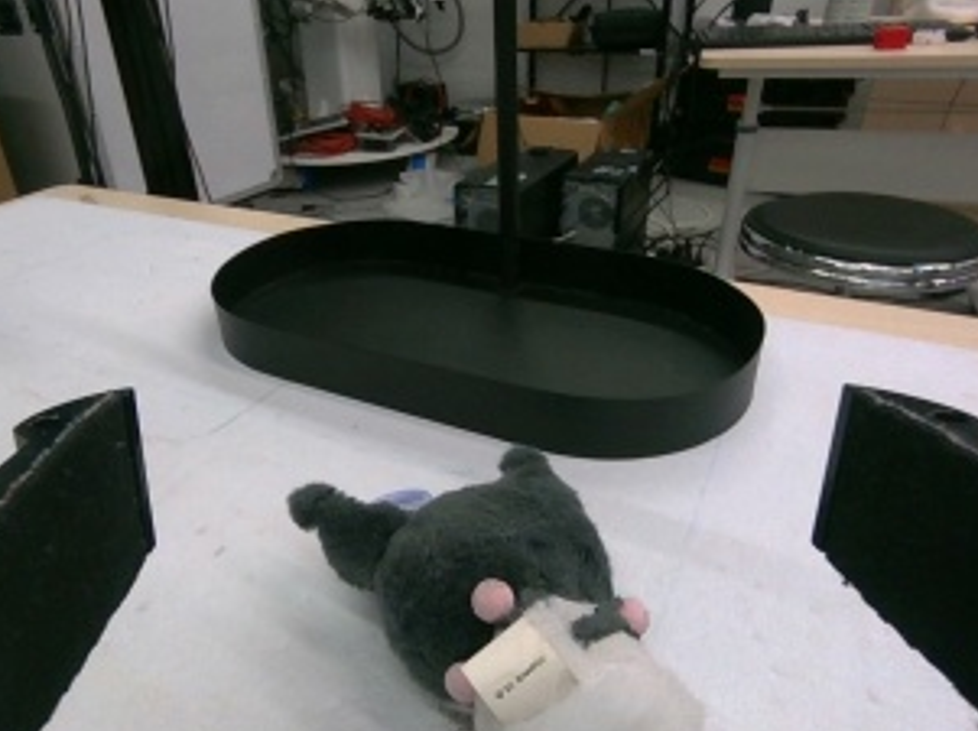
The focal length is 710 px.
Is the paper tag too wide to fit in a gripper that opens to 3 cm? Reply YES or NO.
NO
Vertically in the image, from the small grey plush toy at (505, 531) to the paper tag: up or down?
down
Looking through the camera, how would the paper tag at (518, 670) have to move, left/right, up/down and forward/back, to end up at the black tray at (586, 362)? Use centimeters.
7.0 to the right, 6.9 up, 21.6 forward
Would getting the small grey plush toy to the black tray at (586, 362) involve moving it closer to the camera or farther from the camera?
farther
